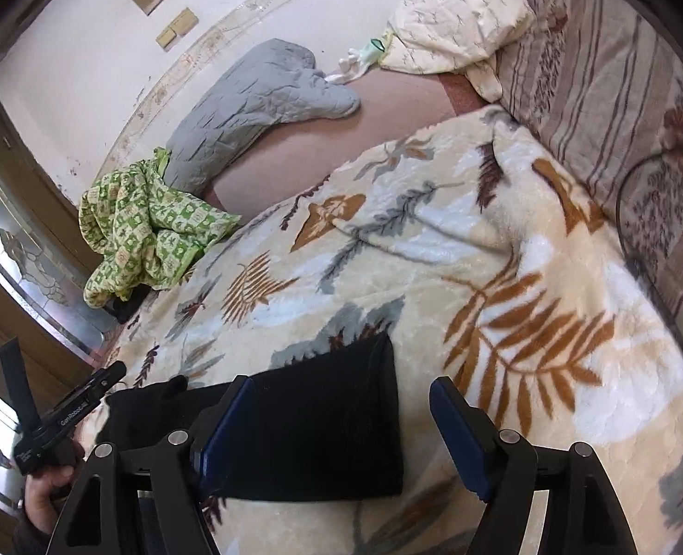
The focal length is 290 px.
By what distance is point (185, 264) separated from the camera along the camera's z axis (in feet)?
2.135

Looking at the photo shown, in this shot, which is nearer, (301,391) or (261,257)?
(301,391)

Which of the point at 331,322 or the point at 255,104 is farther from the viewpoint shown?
the point at 255,104

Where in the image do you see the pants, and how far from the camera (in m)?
[324, 425], 0.181 m

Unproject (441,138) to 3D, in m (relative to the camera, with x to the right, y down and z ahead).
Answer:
(0.175, -0.250, 0.441)

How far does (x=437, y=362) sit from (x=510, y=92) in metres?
0.481

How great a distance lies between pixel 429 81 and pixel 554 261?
1.700ft

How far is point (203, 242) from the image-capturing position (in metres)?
0.674

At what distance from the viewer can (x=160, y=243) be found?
2.149 feet

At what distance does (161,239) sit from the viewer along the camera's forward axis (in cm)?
65.8

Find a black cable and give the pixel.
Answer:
(617, 210)

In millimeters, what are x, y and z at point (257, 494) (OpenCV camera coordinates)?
(-69, 172, 173)

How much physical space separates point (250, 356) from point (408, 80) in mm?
594

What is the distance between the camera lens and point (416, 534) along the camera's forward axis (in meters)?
0.110

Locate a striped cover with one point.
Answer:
[611,101]

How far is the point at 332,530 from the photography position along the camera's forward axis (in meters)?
0.135

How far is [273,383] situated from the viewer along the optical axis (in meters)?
0.240

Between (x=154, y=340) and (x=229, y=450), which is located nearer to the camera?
(x=229, y=450)

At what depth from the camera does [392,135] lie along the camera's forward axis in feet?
1.812

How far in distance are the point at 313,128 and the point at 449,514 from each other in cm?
67.5
